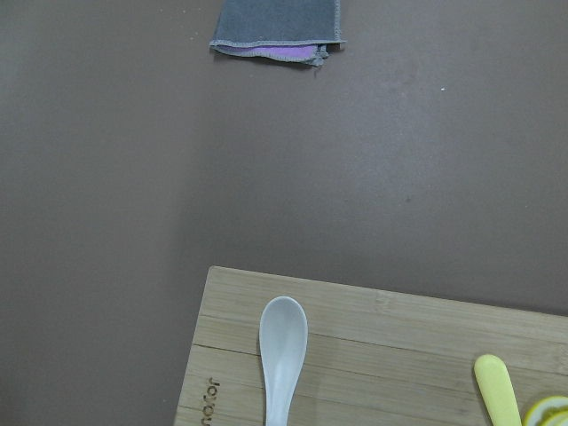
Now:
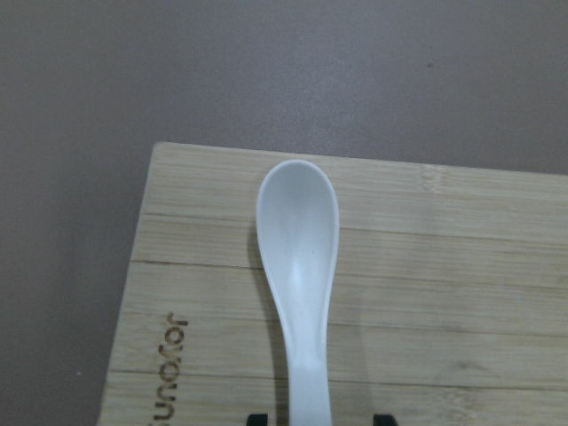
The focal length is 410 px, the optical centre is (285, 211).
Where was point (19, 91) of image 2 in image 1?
[136, 218]
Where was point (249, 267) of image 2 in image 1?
[257, 354]
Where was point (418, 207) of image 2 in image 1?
[368, 323]
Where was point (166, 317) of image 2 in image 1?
[208, 379]
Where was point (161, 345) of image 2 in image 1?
[204, 395]
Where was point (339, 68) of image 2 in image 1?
[339, 202]
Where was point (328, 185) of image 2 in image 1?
[304, 313]
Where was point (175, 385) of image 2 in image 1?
[210, 418]
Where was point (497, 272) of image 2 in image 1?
[412, 373]
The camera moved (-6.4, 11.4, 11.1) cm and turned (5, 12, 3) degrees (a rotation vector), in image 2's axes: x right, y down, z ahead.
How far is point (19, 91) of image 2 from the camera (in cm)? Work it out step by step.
Same point in image 1: (136, 218)
Lens distortion: small
With the camera's turn undone = (136, 218) rotated by (-5, -12, -3) degrees = (29, 268)
Disparity in y = 268 - 91 = 177 px
Pixels from centre = 268 - 211 = 57 px
Depth = (focal length * move down - pixels from centre * move ahead) / disparity = (410 * 11.4 - 57 * 11.1) / 177 = (4674 - 632.7) / 177 = 4041.3 / 177 = 22.8 cm
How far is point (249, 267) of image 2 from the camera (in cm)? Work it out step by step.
Same point in image 1: (257, 354)
Lens distortion: small
With the camera's turn undone = (257, 354) rotated by (-5, -12, -3) degrees = (175, 405)
Disparity in y = 405 - 267 = 138 px
Pixels from centre = 405 - 211 = 194 px
Depth = (focal length * move down - pixels from centre * move ahead) / disparity = (410 * 11.4 - 194 * 11.1) / 138 = (4674 - 2153.4) / 138 = 2520.6 / 138 = 18.3 cm
